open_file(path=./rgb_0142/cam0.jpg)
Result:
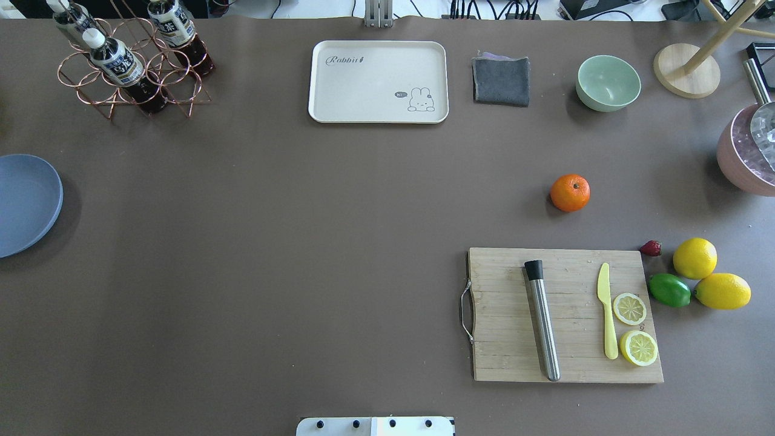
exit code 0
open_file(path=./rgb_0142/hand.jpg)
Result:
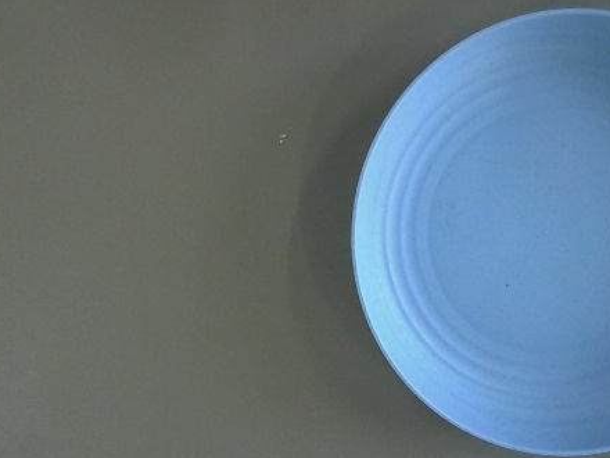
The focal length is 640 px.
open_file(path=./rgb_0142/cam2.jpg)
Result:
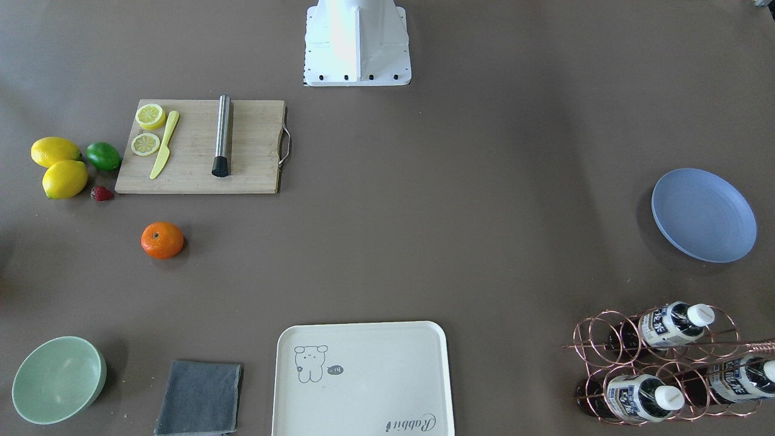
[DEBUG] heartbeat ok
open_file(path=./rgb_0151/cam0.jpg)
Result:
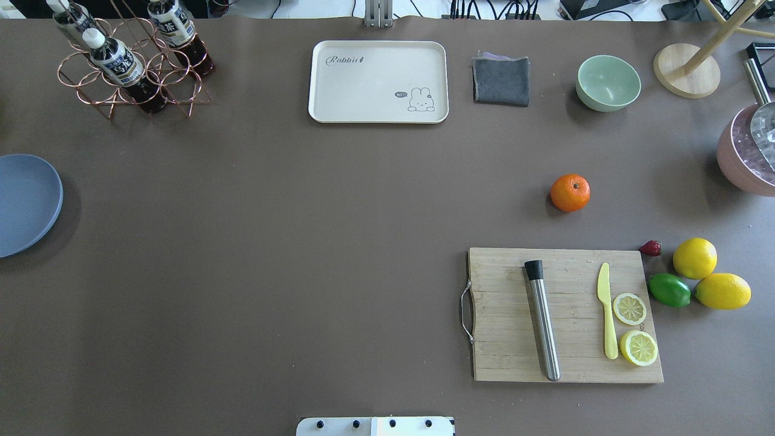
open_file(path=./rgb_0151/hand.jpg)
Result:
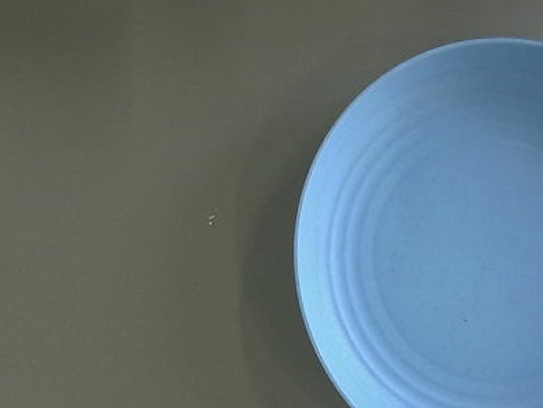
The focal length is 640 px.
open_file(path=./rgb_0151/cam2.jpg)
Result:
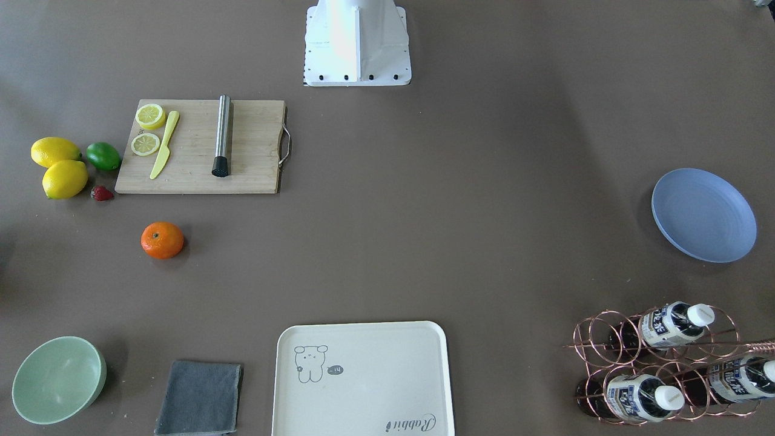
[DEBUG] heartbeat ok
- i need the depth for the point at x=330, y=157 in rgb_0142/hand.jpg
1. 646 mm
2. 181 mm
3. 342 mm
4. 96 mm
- 3
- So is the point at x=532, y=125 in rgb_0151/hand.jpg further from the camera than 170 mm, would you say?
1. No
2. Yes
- 2
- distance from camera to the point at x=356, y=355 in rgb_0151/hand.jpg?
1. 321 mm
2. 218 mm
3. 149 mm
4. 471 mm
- 1
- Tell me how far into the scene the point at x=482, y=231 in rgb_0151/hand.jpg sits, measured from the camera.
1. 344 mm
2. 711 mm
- 1
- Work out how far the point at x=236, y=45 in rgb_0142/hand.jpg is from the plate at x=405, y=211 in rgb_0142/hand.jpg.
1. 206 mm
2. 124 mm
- 2
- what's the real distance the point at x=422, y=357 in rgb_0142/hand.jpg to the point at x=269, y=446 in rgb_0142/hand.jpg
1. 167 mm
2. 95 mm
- 2
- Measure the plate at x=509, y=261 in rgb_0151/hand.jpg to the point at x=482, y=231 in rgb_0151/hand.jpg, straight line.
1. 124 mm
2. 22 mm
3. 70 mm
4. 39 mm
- 2
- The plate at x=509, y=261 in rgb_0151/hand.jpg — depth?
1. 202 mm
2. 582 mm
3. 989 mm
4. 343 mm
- 4
